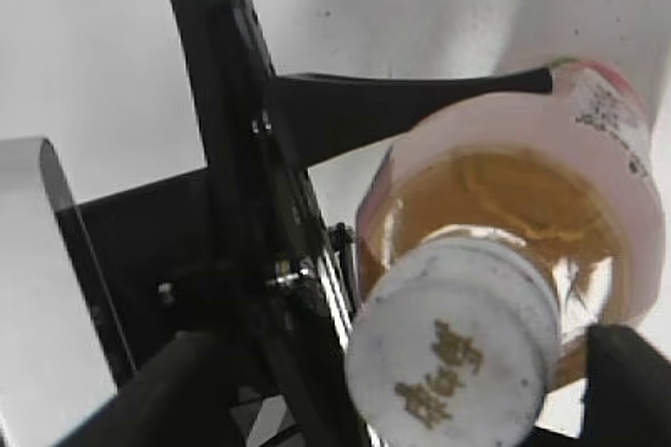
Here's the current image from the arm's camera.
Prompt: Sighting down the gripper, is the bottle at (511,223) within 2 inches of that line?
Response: Yes.

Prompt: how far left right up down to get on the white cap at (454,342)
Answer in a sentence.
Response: Correction is 0.2 inches right and 0.6 inches up.

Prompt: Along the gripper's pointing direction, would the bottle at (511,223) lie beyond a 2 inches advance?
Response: No.

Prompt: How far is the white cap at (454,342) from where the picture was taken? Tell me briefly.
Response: Depth: 4.1 inches.

